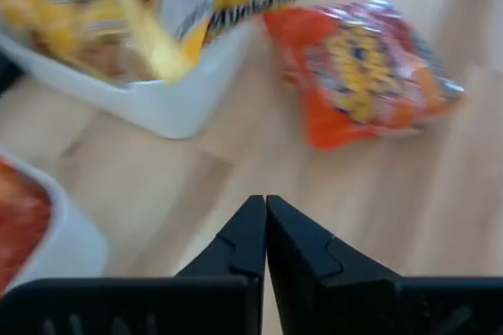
Estimate the distance from the camera to the red packet near (365, 62). 23.2 centimeters.
Measure the width of the red packet near (365, 62) from the image. 10.6 centimeters.
